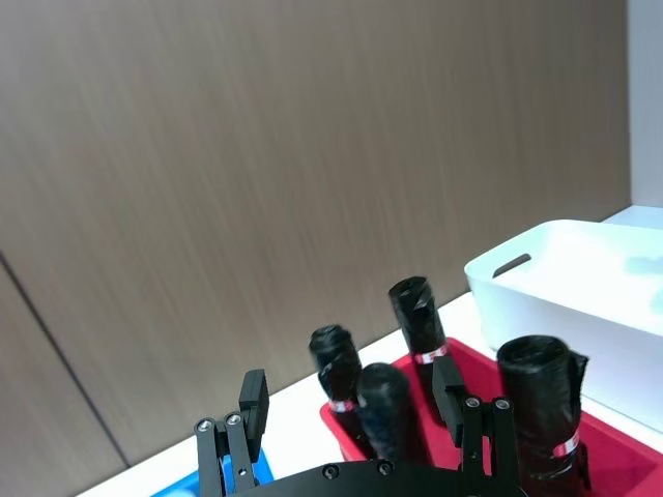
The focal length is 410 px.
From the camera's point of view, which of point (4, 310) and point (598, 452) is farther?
point (4, 310)

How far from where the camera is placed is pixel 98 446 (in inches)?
19.19

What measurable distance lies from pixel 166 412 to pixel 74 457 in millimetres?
108

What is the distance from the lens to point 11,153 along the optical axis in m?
0.40

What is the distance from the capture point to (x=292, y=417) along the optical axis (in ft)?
1.72

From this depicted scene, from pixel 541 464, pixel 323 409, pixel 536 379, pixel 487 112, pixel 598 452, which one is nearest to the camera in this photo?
pixel 536 379

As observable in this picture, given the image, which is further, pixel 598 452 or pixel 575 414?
pixel 598 452

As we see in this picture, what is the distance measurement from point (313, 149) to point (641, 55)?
2.029ft

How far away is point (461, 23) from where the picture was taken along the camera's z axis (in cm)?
58.2

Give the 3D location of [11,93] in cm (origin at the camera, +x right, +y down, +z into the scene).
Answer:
(-31.5, -14.7, 39.6)

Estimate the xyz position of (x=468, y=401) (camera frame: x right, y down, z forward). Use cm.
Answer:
(5.2, 6.1, 15.6)

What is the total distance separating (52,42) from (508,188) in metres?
0.65

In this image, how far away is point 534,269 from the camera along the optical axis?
585mm

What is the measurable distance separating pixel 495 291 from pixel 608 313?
190 mm

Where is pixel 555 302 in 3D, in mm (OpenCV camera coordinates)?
(218, 58, 398)

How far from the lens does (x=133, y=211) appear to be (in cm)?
46.0

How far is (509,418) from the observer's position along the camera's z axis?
149 millimetres

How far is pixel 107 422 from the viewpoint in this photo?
1.598 feet

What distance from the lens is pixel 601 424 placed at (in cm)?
31.8

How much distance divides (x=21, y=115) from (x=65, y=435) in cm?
35.7

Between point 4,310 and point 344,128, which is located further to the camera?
point 344,128

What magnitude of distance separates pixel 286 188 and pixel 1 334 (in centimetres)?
34.9

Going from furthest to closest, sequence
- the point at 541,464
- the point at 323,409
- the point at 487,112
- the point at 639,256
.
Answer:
the point at 487,112 → the point at 639,256 → the point at 323,409 → the point at 541,464
